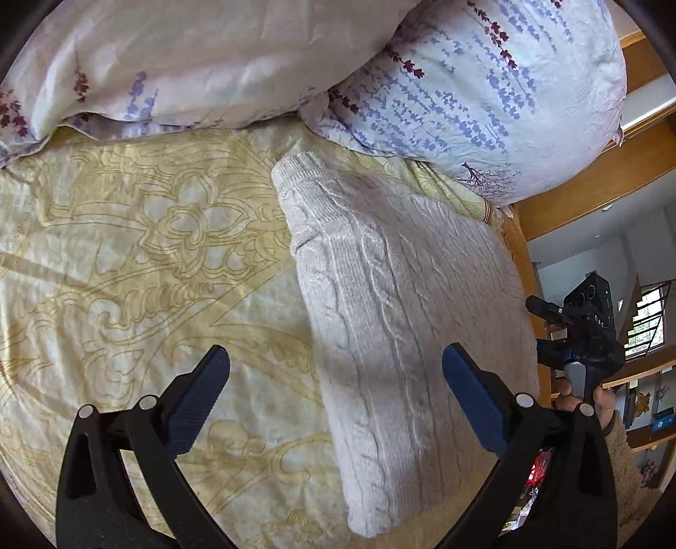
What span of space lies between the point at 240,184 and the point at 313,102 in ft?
0.342

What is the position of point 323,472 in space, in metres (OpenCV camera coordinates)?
(-0.009, 0.128, 0.134)

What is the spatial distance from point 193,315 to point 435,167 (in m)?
0.294

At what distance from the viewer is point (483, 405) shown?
70 millimetres

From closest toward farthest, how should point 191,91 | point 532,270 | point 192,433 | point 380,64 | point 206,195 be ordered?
point 192,433 → point 191,91 → point 206,195 → point 380,64 → point 532,270

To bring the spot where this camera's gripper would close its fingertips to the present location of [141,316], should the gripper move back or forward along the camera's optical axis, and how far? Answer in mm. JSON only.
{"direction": "back", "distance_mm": 23}

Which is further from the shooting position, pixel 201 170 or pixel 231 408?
pixel 201 170

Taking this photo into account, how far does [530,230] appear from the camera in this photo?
1307 millimetres

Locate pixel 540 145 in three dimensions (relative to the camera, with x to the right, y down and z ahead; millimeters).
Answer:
(230, -148, 197)

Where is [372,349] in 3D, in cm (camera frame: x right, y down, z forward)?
(1.7, 3.5, 11.8)

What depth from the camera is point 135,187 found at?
118mm

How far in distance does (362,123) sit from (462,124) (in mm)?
99

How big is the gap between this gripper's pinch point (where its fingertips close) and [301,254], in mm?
51

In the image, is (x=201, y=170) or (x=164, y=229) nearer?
(x=164, y=229)

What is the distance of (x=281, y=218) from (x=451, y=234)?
145mm

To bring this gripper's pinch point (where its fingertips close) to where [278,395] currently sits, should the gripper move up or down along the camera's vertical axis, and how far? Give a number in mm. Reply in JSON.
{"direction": "down", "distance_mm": 35}

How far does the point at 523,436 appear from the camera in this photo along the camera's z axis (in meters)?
0.047

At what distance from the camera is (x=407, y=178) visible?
26.0cm

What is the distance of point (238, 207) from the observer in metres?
0.152

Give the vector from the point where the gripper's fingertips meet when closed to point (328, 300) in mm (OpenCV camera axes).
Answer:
(-4, -22, -1)

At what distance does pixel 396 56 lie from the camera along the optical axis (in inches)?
6.08

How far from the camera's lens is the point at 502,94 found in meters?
0.155

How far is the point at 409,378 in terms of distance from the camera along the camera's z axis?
0.378 feet

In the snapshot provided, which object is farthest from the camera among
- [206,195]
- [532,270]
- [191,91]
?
[532,270]

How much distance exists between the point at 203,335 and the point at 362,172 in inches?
7.55

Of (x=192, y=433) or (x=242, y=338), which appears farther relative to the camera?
(x=242, y=338)

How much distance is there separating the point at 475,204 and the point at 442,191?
8.8cm
